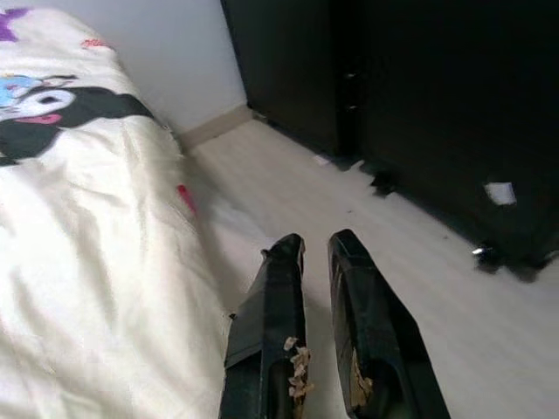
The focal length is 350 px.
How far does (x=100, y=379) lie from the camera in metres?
0.217

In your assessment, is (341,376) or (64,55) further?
(64,55)

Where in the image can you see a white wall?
(167, 52)

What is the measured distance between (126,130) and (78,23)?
452mm

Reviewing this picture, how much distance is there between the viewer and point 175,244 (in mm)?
258

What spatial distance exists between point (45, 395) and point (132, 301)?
6.7 centimetres

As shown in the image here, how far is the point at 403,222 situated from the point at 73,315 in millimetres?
727

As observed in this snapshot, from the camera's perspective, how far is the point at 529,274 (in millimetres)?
683

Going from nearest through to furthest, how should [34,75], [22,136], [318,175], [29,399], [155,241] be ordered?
1. [29,399]
2. [155,241]
3. [22,136]
4. [34,75]
5. [318,175]

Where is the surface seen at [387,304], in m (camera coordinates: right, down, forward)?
(0.021, 0.020, 0.072)

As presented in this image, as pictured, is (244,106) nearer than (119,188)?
No

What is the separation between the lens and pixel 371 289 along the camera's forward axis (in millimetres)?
75

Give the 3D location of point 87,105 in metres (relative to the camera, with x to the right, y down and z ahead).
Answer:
(-0.211, -0.109, 0.390)

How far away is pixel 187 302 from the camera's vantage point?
0.244 metres

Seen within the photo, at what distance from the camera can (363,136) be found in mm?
831

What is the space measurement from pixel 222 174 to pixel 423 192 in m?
0.551

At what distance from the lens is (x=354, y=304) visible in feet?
0.236

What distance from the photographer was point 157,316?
0.775 feet
